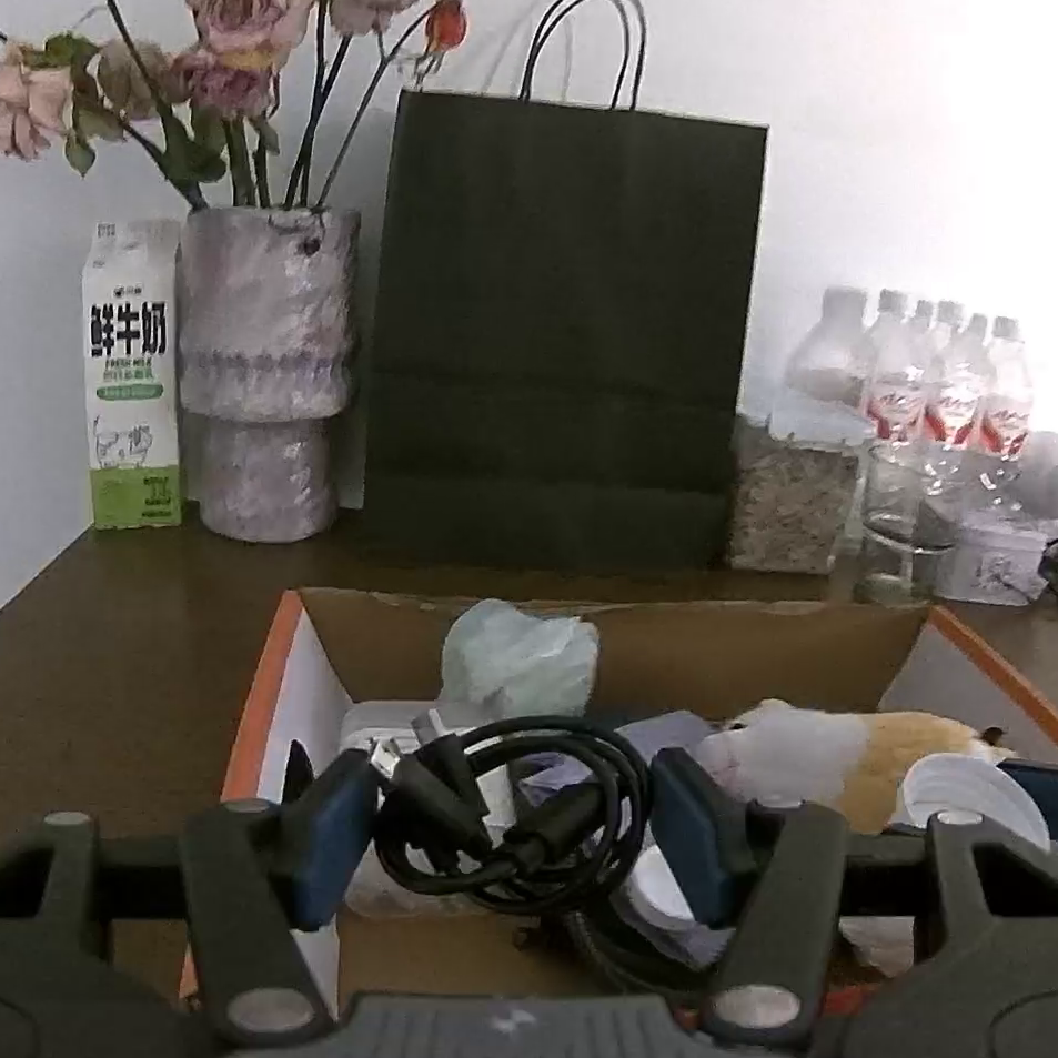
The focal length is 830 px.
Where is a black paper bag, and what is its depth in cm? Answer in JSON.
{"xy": [568, 258], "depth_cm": 52.6}
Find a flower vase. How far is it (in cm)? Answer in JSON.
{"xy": [266, 333], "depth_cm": 52.7}
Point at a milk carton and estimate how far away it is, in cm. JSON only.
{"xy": [131, 268], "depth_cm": 53.1}
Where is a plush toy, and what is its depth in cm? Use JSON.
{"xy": [778, 754], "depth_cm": 29.0}
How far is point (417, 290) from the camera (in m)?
0.531
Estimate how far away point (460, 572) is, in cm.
58.4
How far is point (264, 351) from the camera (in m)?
0.531
